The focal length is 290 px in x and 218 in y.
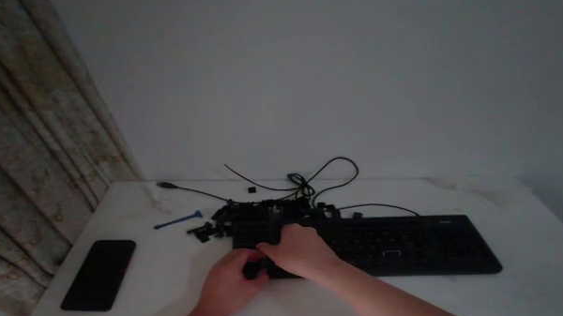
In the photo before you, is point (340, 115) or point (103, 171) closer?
point (103, 171)

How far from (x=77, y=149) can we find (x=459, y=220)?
2.217 ft

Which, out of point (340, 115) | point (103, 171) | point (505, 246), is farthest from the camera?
point (340, 115)

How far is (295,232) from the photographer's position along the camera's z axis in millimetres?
360

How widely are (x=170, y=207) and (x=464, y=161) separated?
60.9 cm

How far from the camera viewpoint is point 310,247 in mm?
331

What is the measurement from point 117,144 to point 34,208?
22.1cm

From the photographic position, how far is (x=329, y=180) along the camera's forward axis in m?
0.620

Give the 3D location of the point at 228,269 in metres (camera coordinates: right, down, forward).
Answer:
(-0.072, 0.202, 0.367)

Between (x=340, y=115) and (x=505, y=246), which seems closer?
(x=505, y=246)

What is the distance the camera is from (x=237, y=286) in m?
0.351

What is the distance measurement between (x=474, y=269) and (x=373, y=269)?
0.149 metres

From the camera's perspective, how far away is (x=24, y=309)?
0.343 metres

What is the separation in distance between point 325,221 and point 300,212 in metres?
0.053

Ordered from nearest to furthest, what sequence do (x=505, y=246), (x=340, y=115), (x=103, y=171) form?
(x=505, y=246)
(x=103, y=171)
(x=340, y=115)

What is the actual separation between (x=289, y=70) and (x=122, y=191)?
0.481 m

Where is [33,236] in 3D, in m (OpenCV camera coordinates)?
(-0.355, 0.142, 0.359)

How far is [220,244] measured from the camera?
0.474m

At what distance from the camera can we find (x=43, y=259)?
14.93 inches

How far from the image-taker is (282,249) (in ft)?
1.125

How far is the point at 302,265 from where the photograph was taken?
1.017 ft

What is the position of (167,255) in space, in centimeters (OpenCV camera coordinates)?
(-19.3, 21.6, 44.7)
